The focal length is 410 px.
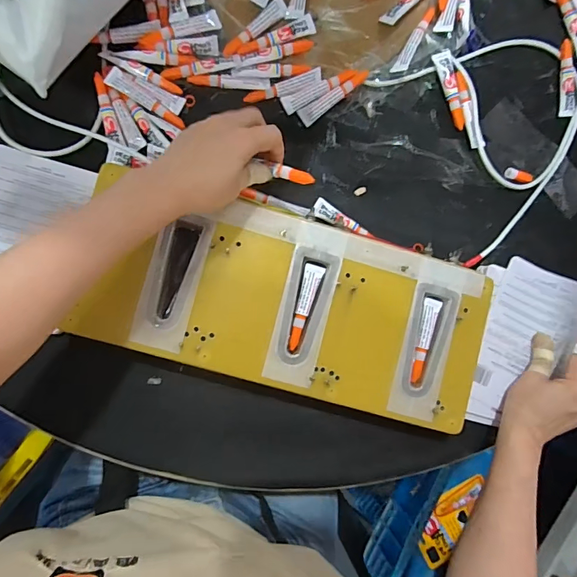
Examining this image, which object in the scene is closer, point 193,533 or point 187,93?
point 193,533

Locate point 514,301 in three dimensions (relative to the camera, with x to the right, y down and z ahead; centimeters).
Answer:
(25.3, 1.6, 47.3)

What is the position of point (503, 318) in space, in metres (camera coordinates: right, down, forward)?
(0.239, 0.034, 0.469)

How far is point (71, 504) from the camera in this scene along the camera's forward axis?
43.3 cm

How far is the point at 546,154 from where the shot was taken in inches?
19.83

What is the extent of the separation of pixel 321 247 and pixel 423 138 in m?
0.19

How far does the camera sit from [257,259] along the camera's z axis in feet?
1.32

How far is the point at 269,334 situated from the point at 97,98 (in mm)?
300

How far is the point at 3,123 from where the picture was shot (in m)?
0.40

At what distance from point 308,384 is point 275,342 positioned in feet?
0.17

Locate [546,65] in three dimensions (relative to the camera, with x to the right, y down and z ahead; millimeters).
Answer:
(307, -265, 512)

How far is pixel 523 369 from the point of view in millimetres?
469

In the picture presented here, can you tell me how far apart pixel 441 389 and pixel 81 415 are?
1.201ft

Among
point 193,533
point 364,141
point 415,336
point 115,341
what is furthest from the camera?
point 364,141

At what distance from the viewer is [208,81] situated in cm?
43.5

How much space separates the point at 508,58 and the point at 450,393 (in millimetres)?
398

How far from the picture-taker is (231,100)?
17.63 inches

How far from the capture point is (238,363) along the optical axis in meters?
0.39

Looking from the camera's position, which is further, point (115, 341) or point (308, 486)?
point (308, 486)

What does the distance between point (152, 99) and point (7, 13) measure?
13.2 centimetres

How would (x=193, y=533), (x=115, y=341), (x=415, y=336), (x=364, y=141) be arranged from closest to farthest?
(x=193, y=533), (x=115, y=341), (x=415, y=336), (x=364, y=141)

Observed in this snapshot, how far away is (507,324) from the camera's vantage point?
0.47m

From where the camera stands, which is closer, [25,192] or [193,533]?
[193,533]
